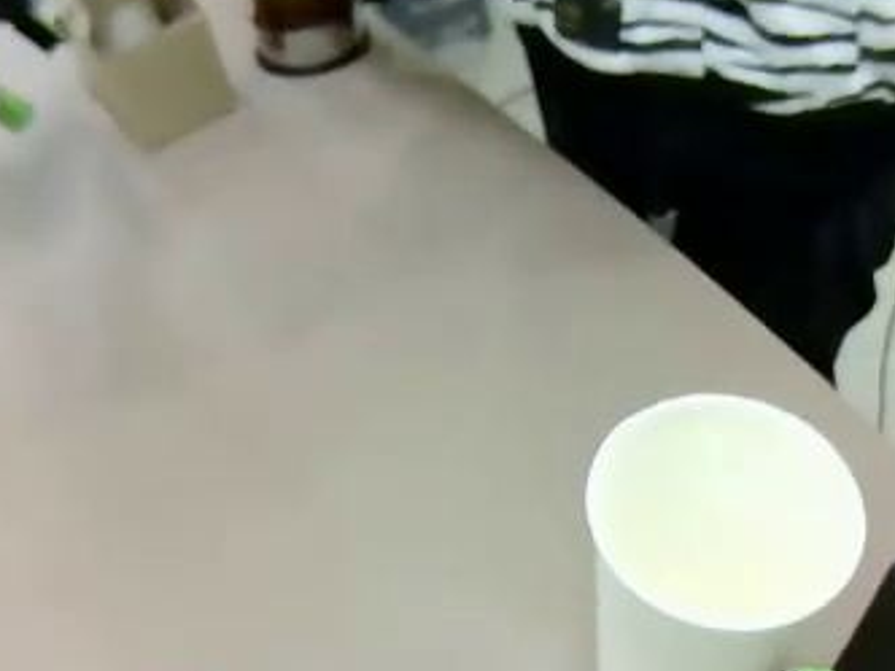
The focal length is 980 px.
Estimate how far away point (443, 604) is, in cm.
47.0
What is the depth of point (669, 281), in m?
0.58
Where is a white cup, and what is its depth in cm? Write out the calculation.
Location: (726, 516)
Endpoints: (596, 581), (855, 564)
Apparent size = √((855 - 596)² + (581 - 564)²) = 260 px
Actual size ≈ 8.2 cm
Distance = focal length × actual size / apparent size = 980 × 8.2 / 260 = 30.9 cm
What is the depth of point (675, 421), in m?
0.32
